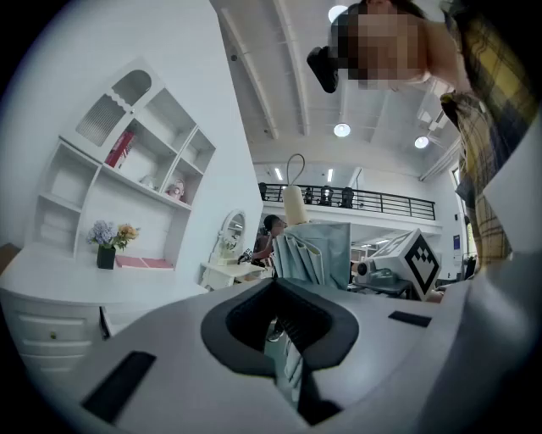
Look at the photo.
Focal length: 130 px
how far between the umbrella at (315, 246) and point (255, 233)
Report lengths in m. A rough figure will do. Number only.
2.59
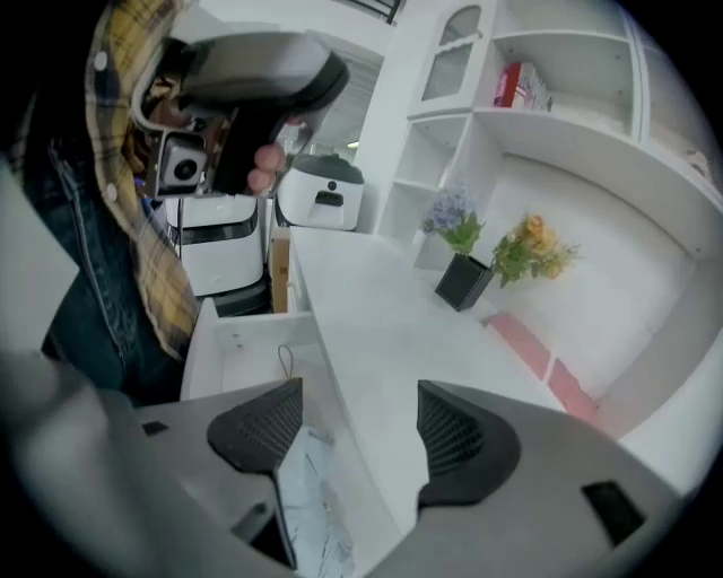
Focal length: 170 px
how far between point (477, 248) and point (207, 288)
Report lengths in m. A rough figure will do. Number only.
1.33
